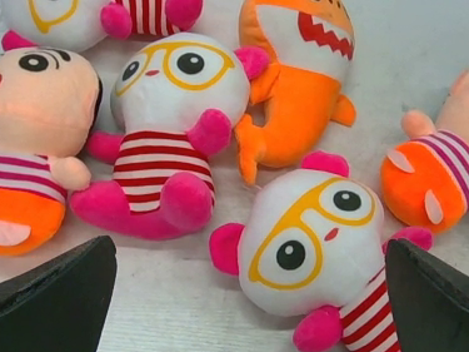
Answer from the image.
### Shifting the gripper to the camera's left: is that moving closer to the peach-headed striped doll near (28, 107)?
Yes.

### To approach the peach-headed striped doll near (28, 107) from its side facing toward the gripper, should you come in from the left or right, in the camera's view?
Right.

### When a scanner sweeps this picture from top to bottom, does it reach the orange plush shark near (294, 16) later than the peach-headed striped doll near (28, 107)?
No.

### If this picture were rotated 90 degrees clockwise, which of the orange plush shark near (294, 16) or the peach-headed striped doll near (28, 107) would be further left?
The peach-headed striped doll.

